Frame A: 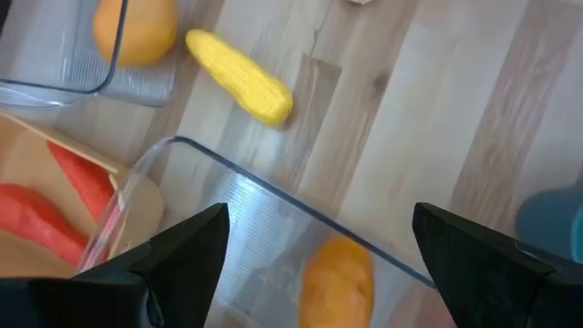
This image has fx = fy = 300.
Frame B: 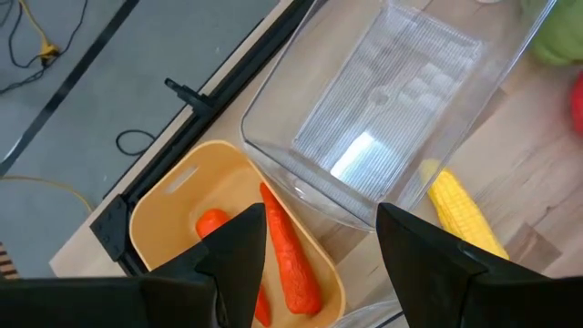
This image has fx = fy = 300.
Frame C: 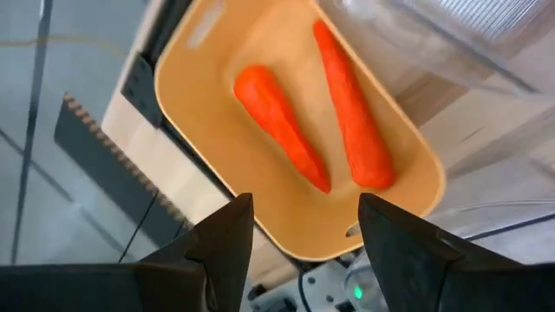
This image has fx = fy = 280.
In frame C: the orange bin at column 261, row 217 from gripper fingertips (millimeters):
146
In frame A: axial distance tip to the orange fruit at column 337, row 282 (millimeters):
74
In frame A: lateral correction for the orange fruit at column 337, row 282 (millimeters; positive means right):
+21
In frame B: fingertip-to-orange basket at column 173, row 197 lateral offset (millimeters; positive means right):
-143
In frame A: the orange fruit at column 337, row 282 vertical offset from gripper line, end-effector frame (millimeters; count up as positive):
-95
